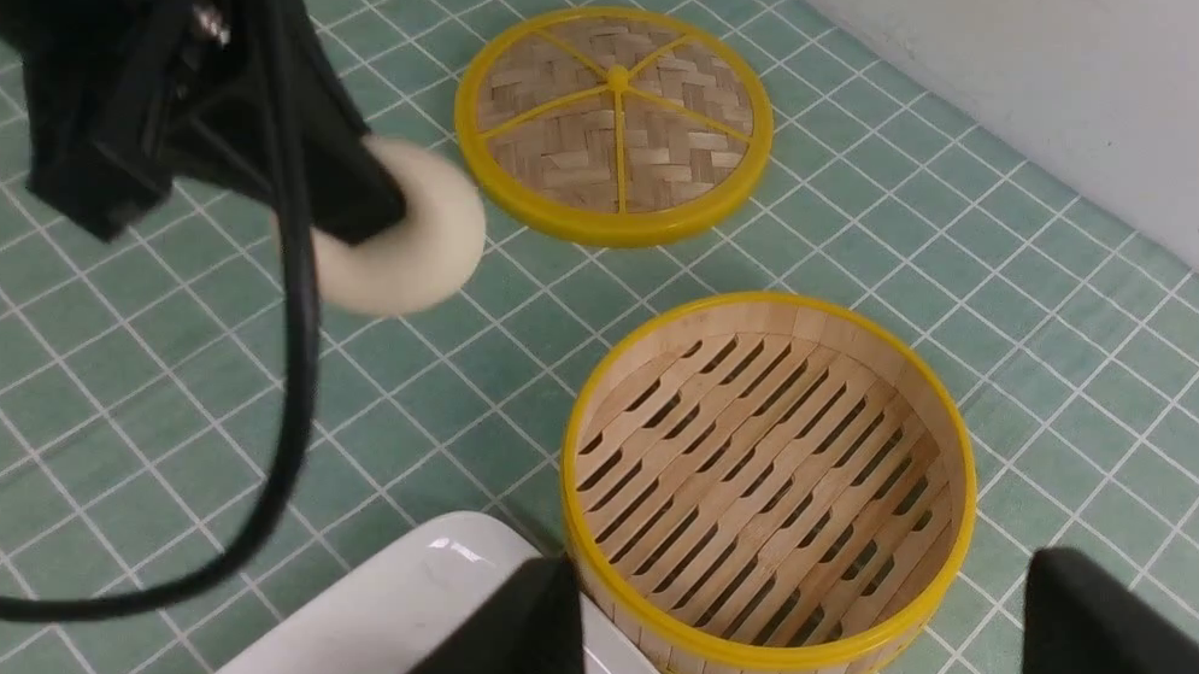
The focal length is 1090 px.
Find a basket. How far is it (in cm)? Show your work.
Pixel: (766, 487)
Endpoints: (627, 338), (908, 647)
Size in the image = sqrt((908 - 627)^2 + (647 - 338)^2) = 418 px
Physical size ≈ 22.8 cm
Depth = focal length * physical size / size in the image = 1090 * 22.8 / 418 = 59.5 cm
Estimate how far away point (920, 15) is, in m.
0.829
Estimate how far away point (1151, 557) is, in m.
0.647
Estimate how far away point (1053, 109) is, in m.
0.790
